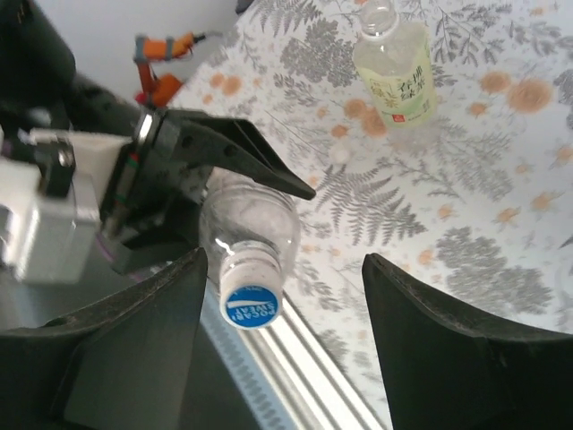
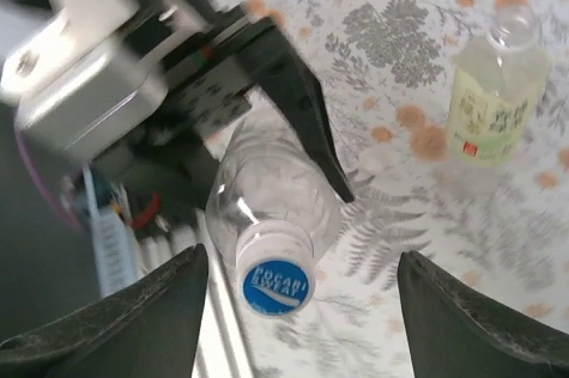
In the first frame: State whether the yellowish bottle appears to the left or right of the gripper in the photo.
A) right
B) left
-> A)
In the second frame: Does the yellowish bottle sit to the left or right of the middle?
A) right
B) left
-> A)
